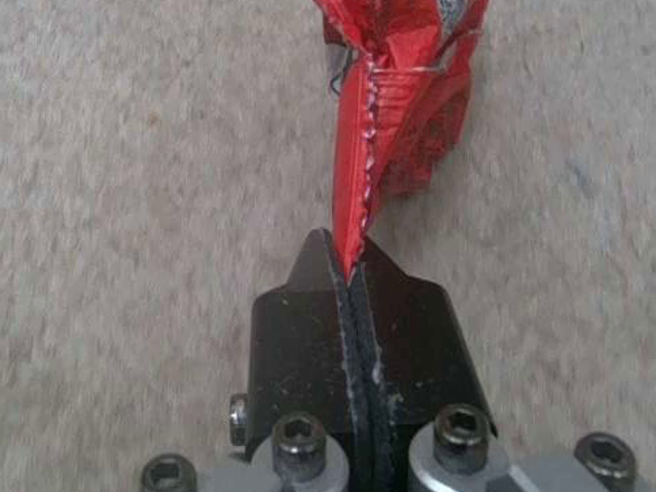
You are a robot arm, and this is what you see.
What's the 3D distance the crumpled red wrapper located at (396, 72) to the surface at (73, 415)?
7.8 centimeters.

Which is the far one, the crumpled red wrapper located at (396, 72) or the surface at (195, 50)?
The surface at (195, 50).

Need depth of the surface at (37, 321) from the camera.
12.8 centimeters.

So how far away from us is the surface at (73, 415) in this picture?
12.1 centimeters.

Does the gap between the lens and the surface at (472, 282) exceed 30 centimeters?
No.

